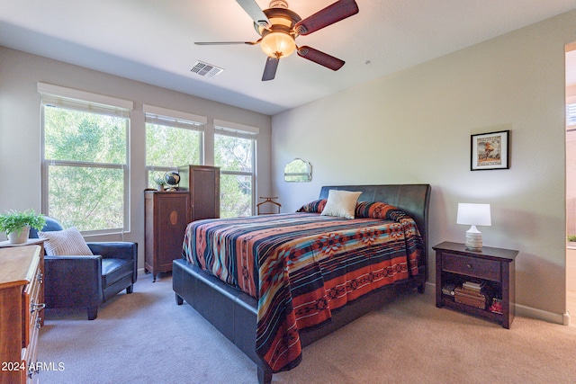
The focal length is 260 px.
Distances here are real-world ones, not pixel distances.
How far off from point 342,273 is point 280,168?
11.7 ft

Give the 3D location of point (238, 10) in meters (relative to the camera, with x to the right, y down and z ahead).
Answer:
(-0.44, -1.60, 2.25)

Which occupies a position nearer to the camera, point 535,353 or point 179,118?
point 535,353

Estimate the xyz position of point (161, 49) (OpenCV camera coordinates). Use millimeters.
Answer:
(-1428, -1616, 2887)

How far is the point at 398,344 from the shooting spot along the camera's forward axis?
2.01 meters

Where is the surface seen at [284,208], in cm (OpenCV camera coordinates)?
(-7, 34, 530)

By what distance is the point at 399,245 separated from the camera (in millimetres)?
2699

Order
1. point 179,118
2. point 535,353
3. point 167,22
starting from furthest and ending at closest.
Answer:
point 179,118 → point 167,22 → point 535,353

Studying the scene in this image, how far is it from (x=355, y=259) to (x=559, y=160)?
6.95 ft

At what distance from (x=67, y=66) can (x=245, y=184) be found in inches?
121

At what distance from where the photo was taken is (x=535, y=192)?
2.48 meters

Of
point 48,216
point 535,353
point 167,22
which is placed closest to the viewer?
point 535,353

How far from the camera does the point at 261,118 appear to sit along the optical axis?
17.7 ft

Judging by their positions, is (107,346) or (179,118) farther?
(179,118)

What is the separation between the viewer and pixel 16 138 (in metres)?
2.92

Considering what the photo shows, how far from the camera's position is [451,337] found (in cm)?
212

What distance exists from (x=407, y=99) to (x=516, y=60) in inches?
43.0

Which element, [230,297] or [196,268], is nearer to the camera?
[230,297]

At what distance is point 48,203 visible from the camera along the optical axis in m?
3.16

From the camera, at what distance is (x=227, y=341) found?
6.87 ft

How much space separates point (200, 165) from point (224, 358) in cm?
320

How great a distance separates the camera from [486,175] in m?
2.78

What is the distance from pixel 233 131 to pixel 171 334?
3.65 m
